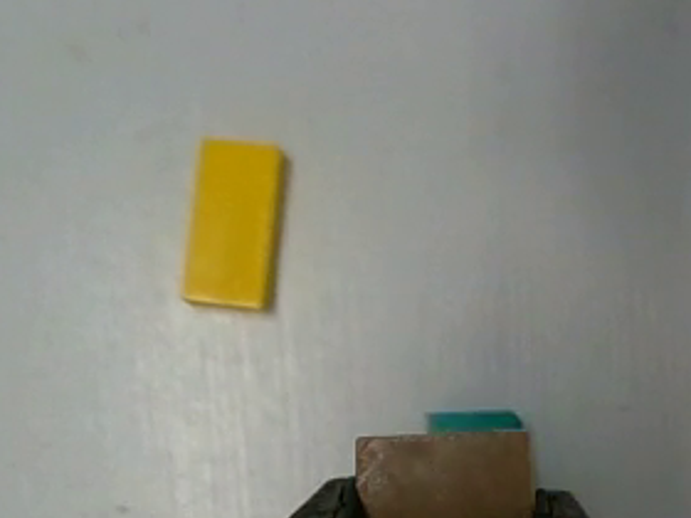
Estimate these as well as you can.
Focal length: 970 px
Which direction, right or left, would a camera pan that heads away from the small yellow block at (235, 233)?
Right
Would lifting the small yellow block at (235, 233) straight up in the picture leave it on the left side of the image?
Yes
